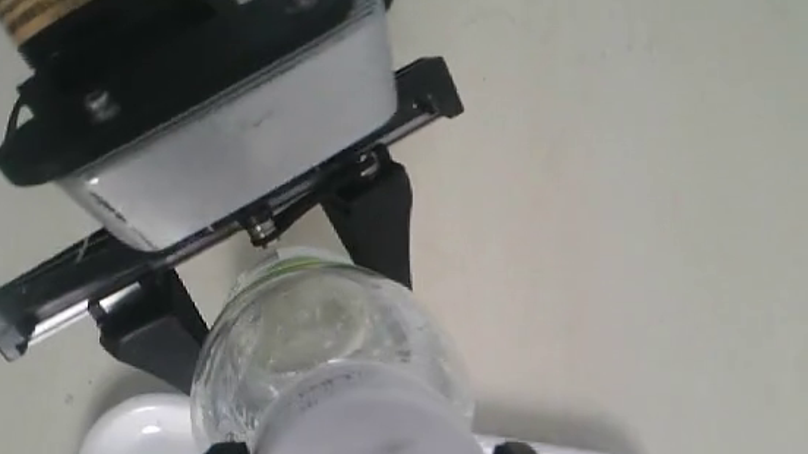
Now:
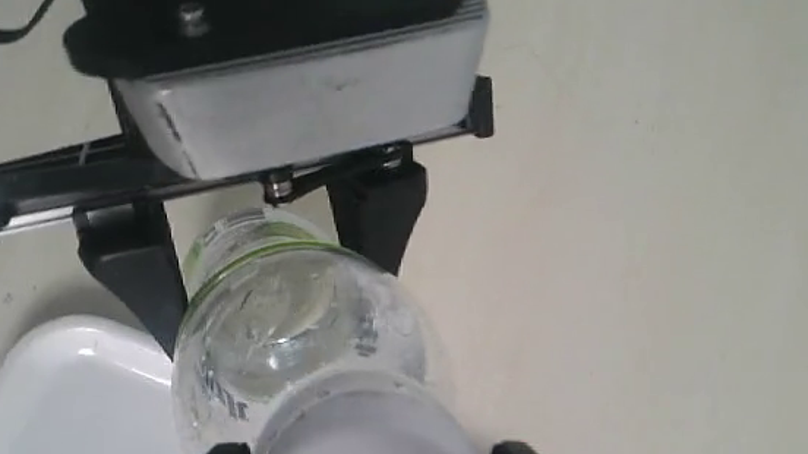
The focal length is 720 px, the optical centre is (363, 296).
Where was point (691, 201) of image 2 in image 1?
[708, 109]
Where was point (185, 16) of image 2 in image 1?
[92, 105]
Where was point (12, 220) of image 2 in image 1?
[36, 328]
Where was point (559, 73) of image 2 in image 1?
[533, 26]
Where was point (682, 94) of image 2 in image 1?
[667, 5]
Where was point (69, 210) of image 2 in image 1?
[85, 304]
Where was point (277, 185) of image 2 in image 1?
[260, 226]
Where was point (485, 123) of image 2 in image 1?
[450, 102]
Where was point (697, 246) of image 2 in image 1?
[727, 152]
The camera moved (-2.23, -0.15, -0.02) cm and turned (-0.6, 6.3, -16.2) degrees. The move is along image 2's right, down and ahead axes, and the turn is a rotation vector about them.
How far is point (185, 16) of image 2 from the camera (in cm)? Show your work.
In image 1: (92, 105)
Lens distortion: small
Without the rotation = (92, 105) rotated by (0.6, -6.3, 16.2) degrees = (67, 5)
Shift in x = 67 - 185 = -118 px
Pixels from centre = 67 - 363 = -296 px
Depth = (focal length · move right - pixels from centre · move ahead) / shift = (720 · (-2.23) - (-296) · (-0.02)) / (-118) = (-1605.6 - 5.92) / (-118) = -1611.52 / (-118) = 13.7 cm
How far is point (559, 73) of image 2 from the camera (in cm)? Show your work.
In image 1: (533, 26)
Lens distortion: small
Without the rotation = (533, 26) rotated by (0.6, -6.3, 16.2) degrees = (520, 70)
Shift in x = 520 - 559 = -39 px
Pixels from centre = 520 - 363 = 157 px
Depth = (focal length · move right - pixels from centre · move ahead) / shift = (720 · (-2.23) - 157 · (-0.02)) / (-39) = (-1605.6 - (-3.14)) / (-39) = -1602.46 / (-39) = 41.1 cm
